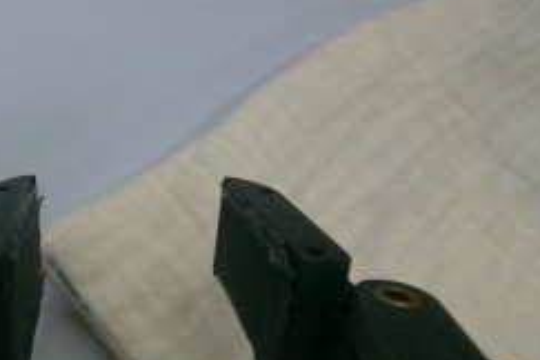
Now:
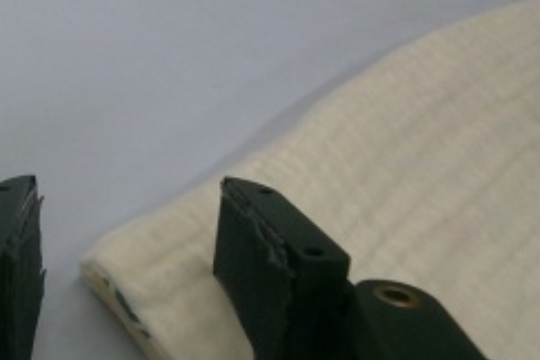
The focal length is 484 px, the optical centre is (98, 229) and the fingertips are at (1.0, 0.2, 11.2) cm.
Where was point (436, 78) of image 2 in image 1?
[365, 66]
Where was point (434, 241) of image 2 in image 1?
[360, 215]
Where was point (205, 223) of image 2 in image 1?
[144, 207]
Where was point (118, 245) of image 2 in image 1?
[66, 231]
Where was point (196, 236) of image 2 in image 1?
[134, 218]
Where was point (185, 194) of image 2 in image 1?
[129, 182]
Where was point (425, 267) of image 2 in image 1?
[352, 240]
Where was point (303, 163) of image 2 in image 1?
[235, 148]
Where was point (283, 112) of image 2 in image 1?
[225, 102]
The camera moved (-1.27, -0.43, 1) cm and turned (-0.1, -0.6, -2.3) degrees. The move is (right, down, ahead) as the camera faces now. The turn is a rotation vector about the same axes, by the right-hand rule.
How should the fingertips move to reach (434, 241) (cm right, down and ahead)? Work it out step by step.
Same point in image 1: (360, 215)
Lens distortion: small
With the camera's turn undone = (360, 215) rotated by (0.1, 0.6, 2.3) degrees = (367, 225)
Shift in x = 367 - 434 = -67 px
Pixels from centre = 367 - 98 = 269 px
Depth = (focal length · move right - pixels from centre · move ahead) / shift = (484 · (-1.27) - 269 · 1) / (-67) = (-614.68 - 269) / (-67) = -883.68 / (-67) = 13.2 cm
Right of the camera = (x - centre x) · depth / focal length = (434 - 98) · 13.2 / 484 = 9.2 cm
Down from the camera = (y - centre y) · depth / focal length = (241 - 229) · 13.2 / 484 = 0.3 cm
From the fingertips = (right, down, depth) - fingertips = (9.2, 0.3, 13.2) - (1.0, 0.2, 11.2) = (8.2, 0.1, 2.0) cm
Between the fingers? no
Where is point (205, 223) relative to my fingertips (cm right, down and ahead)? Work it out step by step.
Same point in image 1: (144, 207)
Lens distortion: small
With the camera's turn undone = (144, 207) rotated by (0.1, 0.6, 2.3) degrees = (150, 208)
Shift in x = 150 - 205 = -55 px
Pixels from centre = 150 - 98 = 52 px
Depth = (focal length · move right - pixels from centre · move ahead) / shift = (484 · (-1.27) - 52 · 1) / (-55) = (-614.68 - 52) / (-55) = -666.68 / (-55) = 12.1 cm
Right of the camera = (x - centre x) · depth / focal length = (205 - 98) · 12.1 / 484 = 2.7 cm
Down from the camera = (y - centre y) · depth / focal length = (223 - 229) · 12.1 / 484 = -0.1 cm
From the fingertips = (right, down, depth) - fingertips = (2.7, -0.1, 12.1) - (1.0, 0.2, 11.2) = (1.7, -0.3, 0.9) cm
Between the fingers? maybe
